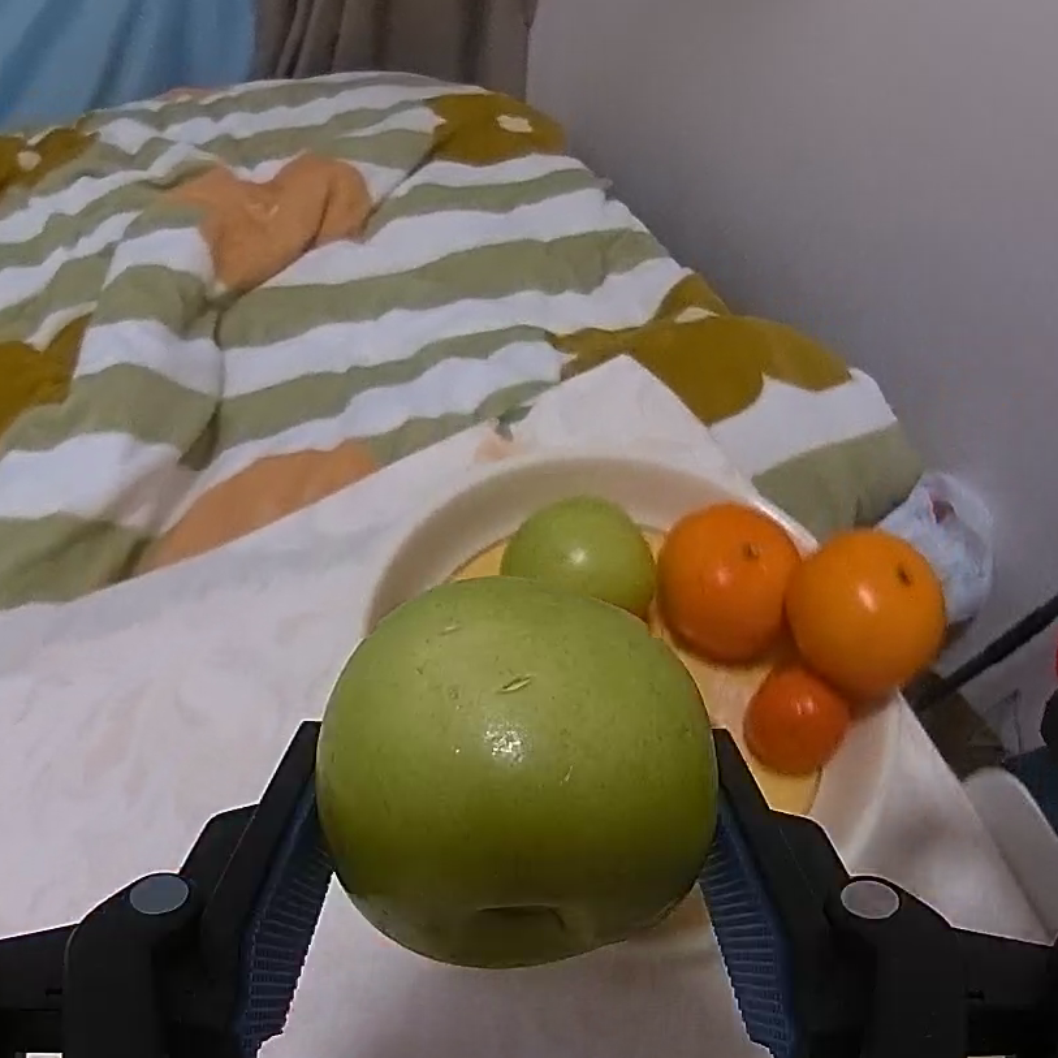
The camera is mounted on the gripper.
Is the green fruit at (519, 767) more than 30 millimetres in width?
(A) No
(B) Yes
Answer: B
